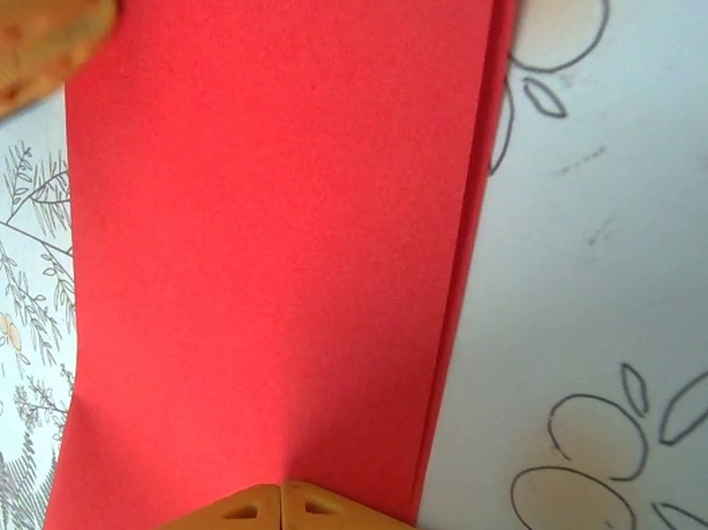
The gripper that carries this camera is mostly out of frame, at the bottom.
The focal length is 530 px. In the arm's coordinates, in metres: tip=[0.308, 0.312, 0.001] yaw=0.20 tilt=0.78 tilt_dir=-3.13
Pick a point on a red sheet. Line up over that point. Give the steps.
Red sheet: at (275, 149)
Where the gripper would land: (288, 507)
Gap right in the image ≈ -0.002 m
Gap up in the image ≈ 0.061 m
Image right, in the arm's axes = (cos(yaw), sin(yaw)) = (cos(0.20), sin(0.20)) = (0.980, 0.199)
Image up, in the arm's axes = (-sin(yaw), cos(yaw)) = (-0.199, 0.980)
Move = gap right × image right + gap up × image up = -0.002 × (0.980, 0.199) + 0.061 × (-0.199, 0.980) = (-0.014, 0.059) m
Target = tip + move = (0.308, 0.312) + (-0.014, 0.059) = (0.294, 0.371) m
Distance to move = √((-0.014)² + 0.059²) = 0.061 m
Lined up before the move (within 0.02 m)? 0.061 ≥ 0.02, so no
